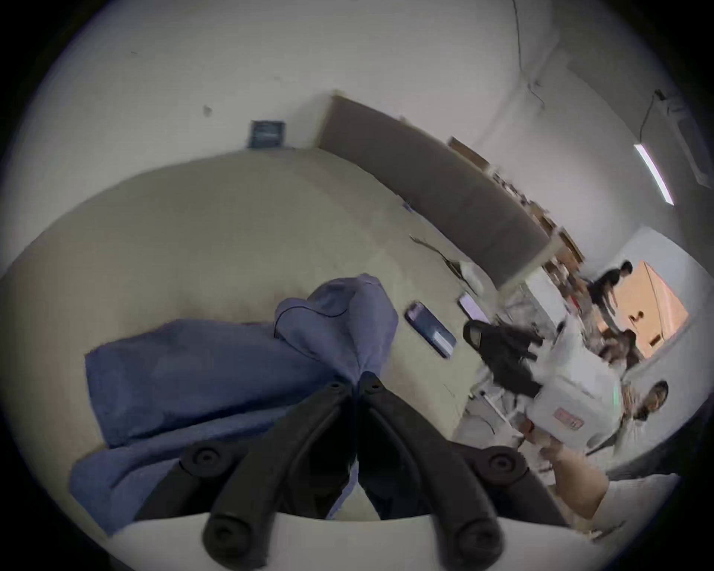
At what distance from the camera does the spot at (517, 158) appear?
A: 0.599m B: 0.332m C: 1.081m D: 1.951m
D

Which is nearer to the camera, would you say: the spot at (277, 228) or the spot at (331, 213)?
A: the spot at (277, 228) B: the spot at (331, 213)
A

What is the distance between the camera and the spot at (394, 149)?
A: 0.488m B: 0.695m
B

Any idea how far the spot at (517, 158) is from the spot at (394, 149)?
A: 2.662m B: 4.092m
A

